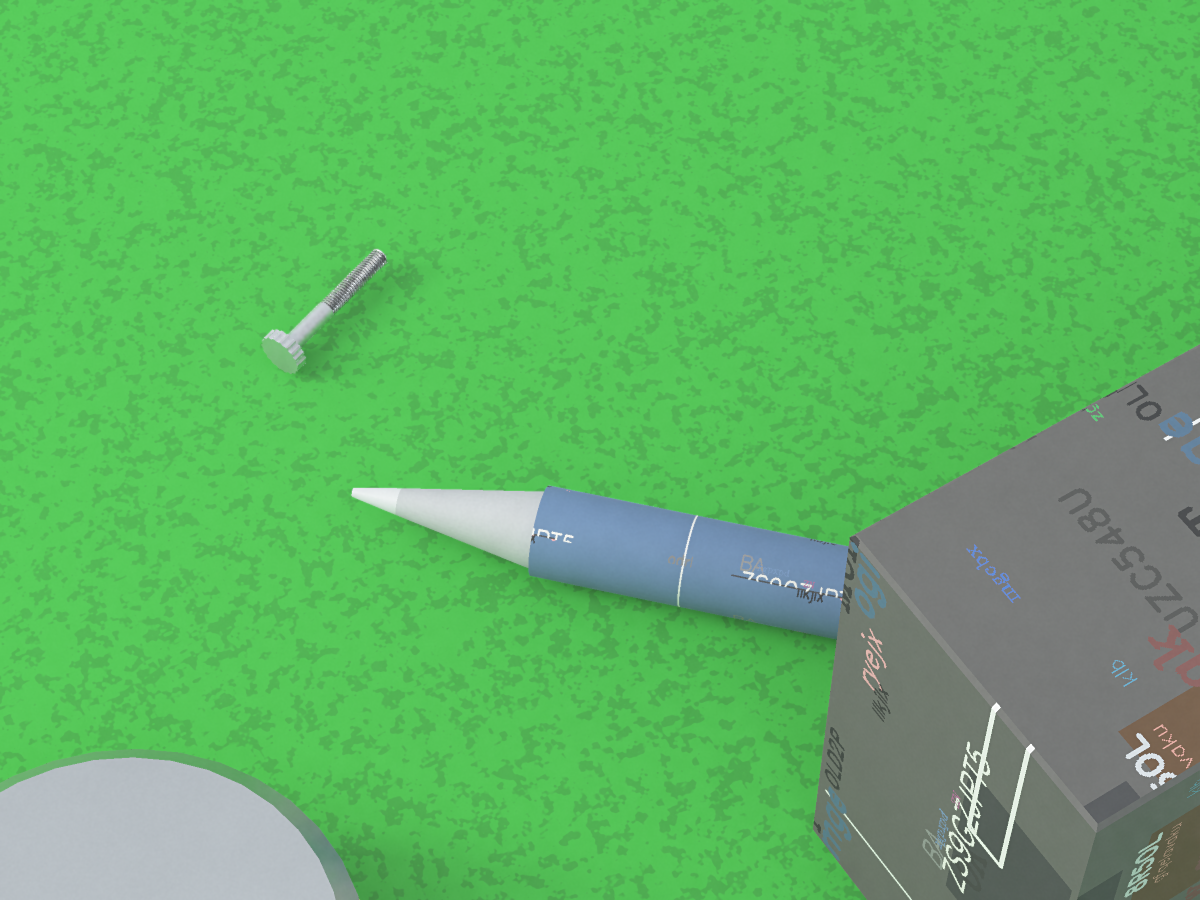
Determine whether the surface at (1067, 721) or the bolt near (293, 342) is closer to the camera.
Answer:
I'd say the surface at (1067, 721).
Please report the distance between the lens and the marker near (640, 551). I need it in centimeters. A rough figure will do.
Answer:
Roughly 57 cm from the viewpoint.
What's the straight distance from the bolt near (293, 342) over to the surface at (935, 670), in centimeters? A rough figure will do.
Answer:
I'd say 19 cm.
How far from the camera would you say the surface at (872, 609) is, in centimeters? A rough figure will do.
Answer:
48 cm, roughly.
